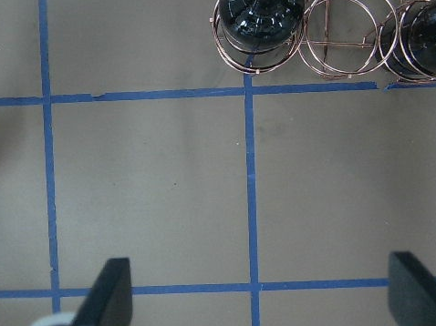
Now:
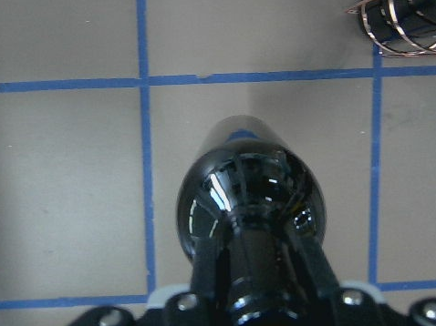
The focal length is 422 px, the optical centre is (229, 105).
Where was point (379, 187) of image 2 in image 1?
[255, 193]
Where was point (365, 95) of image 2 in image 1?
[238, 110]
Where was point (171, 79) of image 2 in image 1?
[69, 98]
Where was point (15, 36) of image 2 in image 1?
out of view
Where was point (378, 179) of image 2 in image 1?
[253, 186]
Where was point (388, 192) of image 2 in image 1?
[263, 198]
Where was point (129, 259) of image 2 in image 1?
[34, 257]
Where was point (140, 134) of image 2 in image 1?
[44, 145]
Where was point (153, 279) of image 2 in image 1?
[57, 275]
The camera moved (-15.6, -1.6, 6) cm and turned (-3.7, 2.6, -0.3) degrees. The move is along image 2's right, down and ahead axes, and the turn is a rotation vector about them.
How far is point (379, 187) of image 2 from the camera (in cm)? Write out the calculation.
In image 1: (255, 193)
Lens distortion: small
Without the rotation = (255, 193) rotated by (3.7, -2.6, 0.3) degrees = (235, 165)
Disparity in x = 235 − 379 = -144 px
Pixels from centre = 235 − 229 = 6 px
Depth = (focal length × move right − pixels from centre × move ahead) ÷ disparity = (422 × (-15.6) − 6 × 6) ÷ (-144) = (-6583.2 − 36) ÷ (-144) = -6619.2 ÷ (-144) = 46.0 cm
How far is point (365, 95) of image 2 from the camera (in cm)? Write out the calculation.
In image 1: (238, 110)
Lens distortion: small
Without the rotation = (238, 110) rotated by (3.7, -2.6, 0.3) degrees = (219, 83)
Disparity in x = 219 − 365 = -146 px
Pixels from centre = 219 − 229 = -10 px
Depth = (focal length × move right − pixels from centre × move ahead) ÷ disparity = (422 × (-15.6) − (-10) × 6) ÷ (-146) = (-6583.2 − (-60)) ÷ (-146) = -6523.2 ÷ (-146) = 44.7 cm
